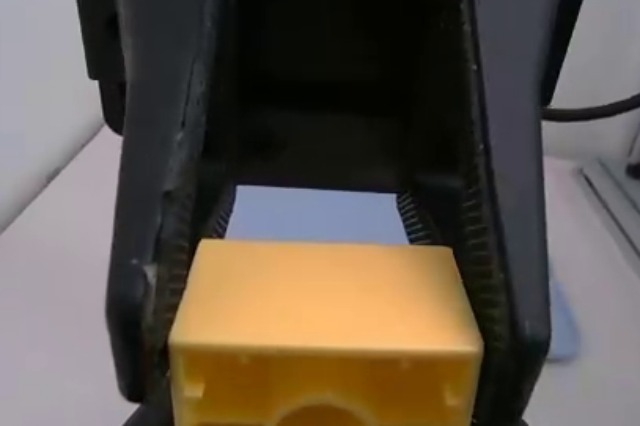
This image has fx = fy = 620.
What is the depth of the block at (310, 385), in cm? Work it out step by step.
True size: about 3.2 cm
Edges: (172, 385), (475, 385)
Size in pixels = 475 - 172 = 303 px
Depth = focal length * true size / size in pixels = 620 * 3.2 / 303 = 6.5 cm
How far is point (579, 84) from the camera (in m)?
0.882
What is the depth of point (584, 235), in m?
0.754
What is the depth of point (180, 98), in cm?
7.0
